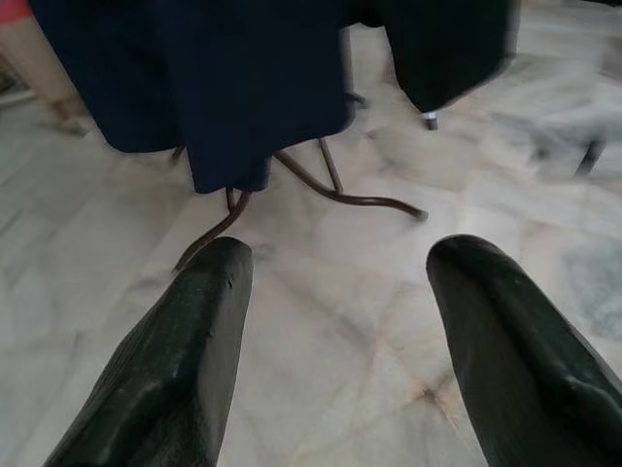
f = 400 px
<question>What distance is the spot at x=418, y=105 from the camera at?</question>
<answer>37 cm</answer>
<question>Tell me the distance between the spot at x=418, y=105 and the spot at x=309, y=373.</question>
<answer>60 cm</answer>
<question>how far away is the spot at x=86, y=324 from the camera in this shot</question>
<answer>92 cm</answer>
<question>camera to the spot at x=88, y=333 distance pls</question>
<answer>90 cm</answer>
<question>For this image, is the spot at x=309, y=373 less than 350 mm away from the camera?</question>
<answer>nope</answer>
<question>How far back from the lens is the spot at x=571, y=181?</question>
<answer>97 cm</answer>
